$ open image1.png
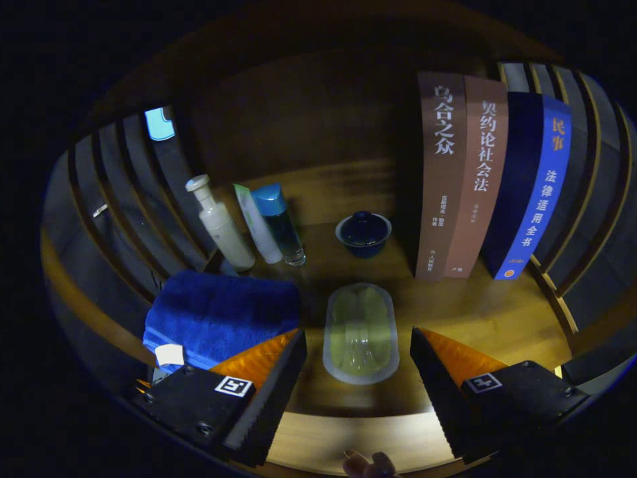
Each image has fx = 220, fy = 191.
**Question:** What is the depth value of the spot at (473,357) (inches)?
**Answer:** 2.9

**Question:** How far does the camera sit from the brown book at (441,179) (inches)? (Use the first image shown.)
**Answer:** 6.1

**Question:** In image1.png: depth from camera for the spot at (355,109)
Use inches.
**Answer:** 10.1

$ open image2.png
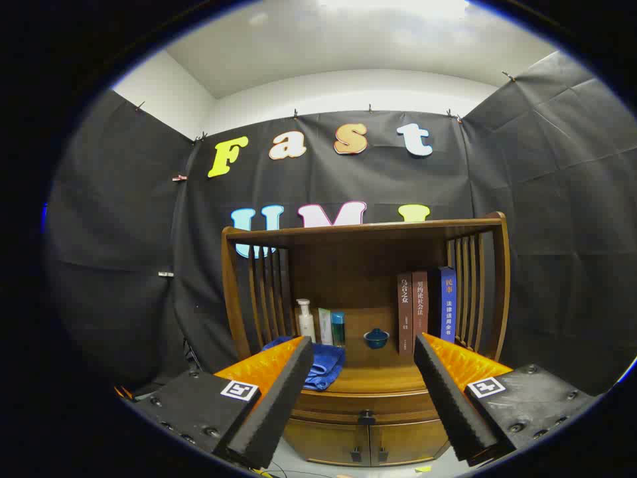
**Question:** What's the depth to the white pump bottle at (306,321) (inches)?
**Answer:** 23.5

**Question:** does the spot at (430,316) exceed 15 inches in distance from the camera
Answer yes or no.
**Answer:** Yes

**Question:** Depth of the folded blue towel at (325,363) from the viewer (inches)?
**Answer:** 15.6

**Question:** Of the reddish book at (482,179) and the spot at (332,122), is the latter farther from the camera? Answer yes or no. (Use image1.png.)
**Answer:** Yes

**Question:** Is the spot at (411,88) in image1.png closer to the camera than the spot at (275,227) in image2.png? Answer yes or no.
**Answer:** Yes

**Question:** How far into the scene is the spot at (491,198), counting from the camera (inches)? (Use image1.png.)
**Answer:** 5.9

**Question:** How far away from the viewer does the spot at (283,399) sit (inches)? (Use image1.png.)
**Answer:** 3.1

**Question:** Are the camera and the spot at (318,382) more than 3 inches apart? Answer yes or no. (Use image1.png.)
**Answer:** Yes

